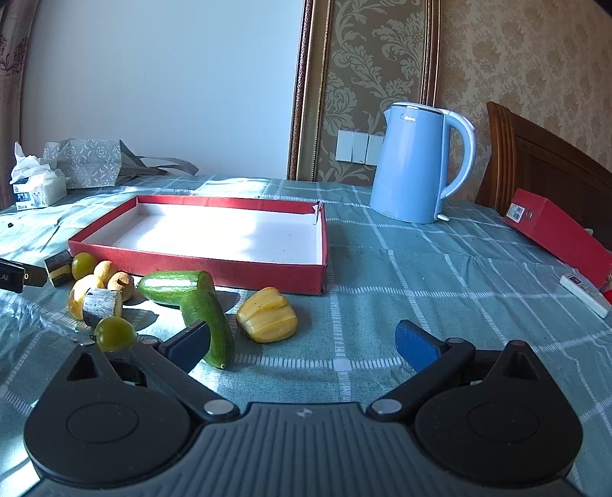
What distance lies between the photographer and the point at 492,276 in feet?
1.14

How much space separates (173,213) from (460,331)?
1.416 feet

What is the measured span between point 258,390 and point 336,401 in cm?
5.2

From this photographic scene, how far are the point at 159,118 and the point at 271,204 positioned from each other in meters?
0.65

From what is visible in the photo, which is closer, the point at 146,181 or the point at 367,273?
the point at 367,273

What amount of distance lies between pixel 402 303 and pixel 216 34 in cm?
89.3

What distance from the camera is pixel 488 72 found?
0.68 meters

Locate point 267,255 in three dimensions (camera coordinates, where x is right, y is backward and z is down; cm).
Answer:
(-4.3, -34.5, 0.1)

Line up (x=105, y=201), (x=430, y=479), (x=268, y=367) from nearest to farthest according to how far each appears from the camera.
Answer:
1. (x=430, y=479)
2. (x=268, y=367)
3. (x=105, y=201)

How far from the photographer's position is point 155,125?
77.8 centimetres

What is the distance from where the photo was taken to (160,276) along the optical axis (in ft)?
0.77

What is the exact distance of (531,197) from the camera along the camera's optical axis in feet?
1.58

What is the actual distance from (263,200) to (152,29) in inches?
32.30

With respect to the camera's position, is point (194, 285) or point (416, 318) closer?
point (194, 285)

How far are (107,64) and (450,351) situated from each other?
3.843 ft

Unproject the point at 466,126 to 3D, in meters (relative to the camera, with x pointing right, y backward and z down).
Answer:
(0.298, -0.423, -0.234)

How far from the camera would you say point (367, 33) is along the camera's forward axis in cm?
61.1

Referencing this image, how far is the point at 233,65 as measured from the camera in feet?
2.30

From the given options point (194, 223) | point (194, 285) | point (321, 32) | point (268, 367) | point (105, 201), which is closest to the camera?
point (268, 367)

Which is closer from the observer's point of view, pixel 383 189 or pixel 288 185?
pixel 383 189

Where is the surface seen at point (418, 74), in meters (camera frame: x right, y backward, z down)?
(0.336, -0.664, -0.522)

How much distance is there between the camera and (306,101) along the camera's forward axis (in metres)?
0.69

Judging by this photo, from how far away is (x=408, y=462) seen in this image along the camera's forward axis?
0.129 ft
